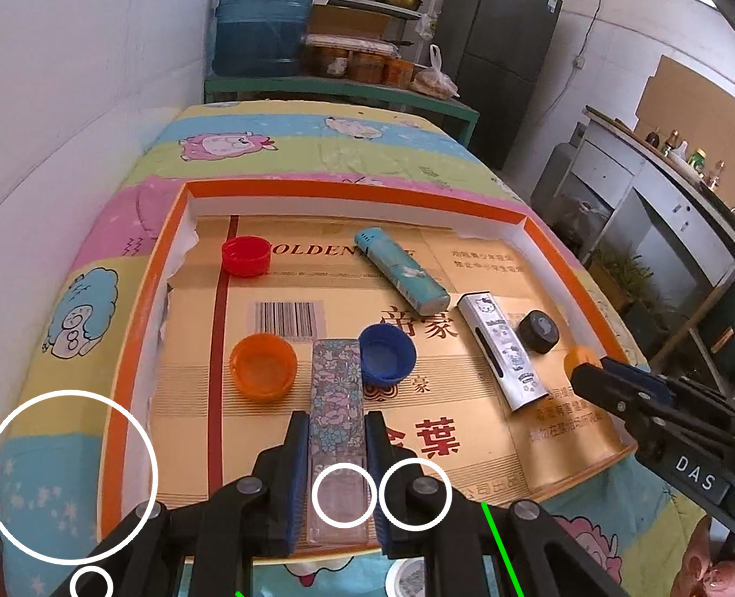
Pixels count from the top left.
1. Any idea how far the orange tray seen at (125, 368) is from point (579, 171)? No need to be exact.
around 1590 millimeters
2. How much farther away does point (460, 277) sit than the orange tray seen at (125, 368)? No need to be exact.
around 132 millimeters
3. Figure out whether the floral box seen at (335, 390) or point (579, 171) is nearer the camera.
the floral box seen at (335, 390)
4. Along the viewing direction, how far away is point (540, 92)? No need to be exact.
around 1725 millimeters
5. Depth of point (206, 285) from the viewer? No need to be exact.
around 173 millimeters
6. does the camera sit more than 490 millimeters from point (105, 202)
no
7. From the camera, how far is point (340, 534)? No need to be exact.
around 86 millimeters
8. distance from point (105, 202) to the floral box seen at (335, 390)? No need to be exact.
around 294 millimeters
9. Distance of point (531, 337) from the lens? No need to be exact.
around 204 millimeters
